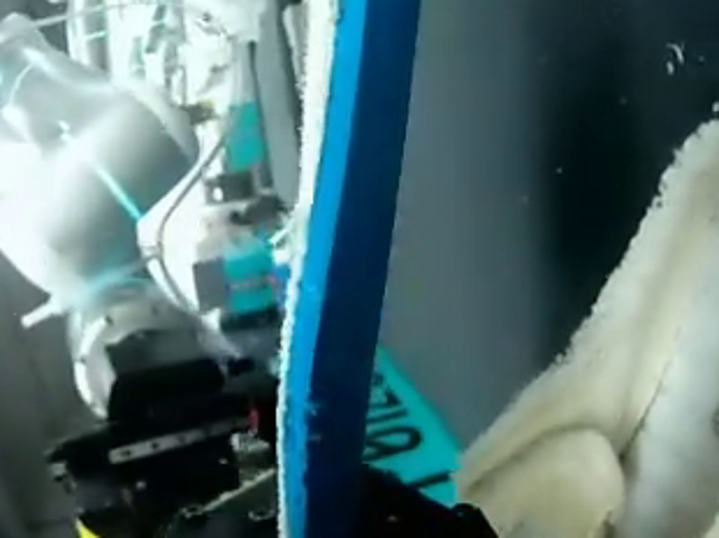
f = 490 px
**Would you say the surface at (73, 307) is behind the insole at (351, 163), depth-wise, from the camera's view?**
yes

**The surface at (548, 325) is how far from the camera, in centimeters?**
26.7

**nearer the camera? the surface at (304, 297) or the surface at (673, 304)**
surface at (304, 297)

